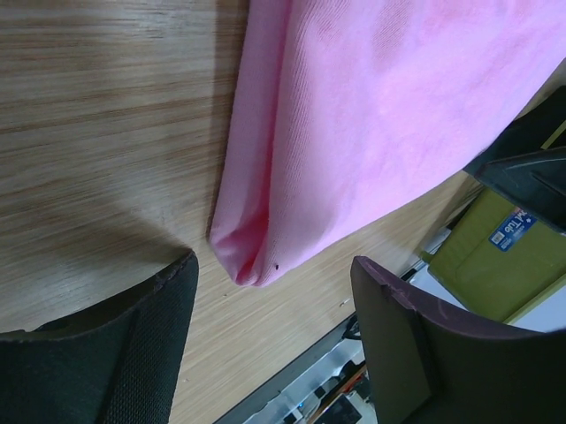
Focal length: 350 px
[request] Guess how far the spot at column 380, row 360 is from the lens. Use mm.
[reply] 104 mm
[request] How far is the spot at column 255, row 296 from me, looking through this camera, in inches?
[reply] 8.9 in
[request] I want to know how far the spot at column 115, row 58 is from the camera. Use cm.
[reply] 7.7 cm
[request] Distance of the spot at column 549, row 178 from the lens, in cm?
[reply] 24.0 cm
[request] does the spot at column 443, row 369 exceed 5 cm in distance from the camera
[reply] Yep
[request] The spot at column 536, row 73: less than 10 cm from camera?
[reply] Nope
